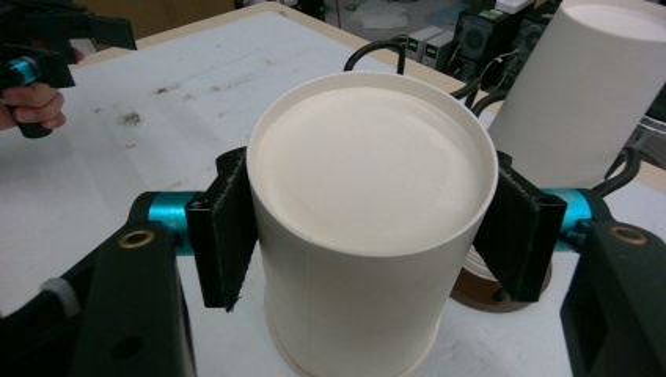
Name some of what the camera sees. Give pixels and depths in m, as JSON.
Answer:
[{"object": "cup", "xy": [369, 228], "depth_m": 0.077}]

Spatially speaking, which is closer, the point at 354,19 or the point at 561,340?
the point at 561,340

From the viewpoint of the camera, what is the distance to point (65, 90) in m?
0.45

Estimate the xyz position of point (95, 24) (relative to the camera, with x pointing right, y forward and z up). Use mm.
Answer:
(-207, 294, 142)

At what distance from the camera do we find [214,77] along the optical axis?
481 mm

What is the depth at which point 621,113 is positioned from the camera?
157mm

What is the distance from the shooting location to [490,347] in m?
0.24

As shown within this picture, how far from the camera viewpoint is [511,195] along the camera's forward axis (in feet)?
0.27

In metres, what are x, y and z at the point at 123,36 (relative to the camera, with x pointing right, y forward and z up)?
(-0.184, 0.298, 0.133)

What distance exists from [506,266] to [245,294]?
0.713 ft

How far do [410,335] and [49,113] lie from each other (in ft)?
1.23

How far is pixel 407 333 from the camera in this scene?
0.10m

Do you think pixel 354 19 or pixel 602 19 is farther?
pixel 354 19

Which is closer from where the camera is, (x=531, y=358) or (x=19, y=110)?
(x=531, y=358)

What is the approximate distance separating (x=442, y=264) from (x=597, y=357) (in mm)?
31

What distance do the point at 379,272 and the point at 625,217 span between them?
0.36 meters

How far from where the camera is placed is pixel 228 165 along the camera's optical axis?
3.60 inches

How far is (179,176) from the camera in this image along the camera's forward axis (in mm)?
348
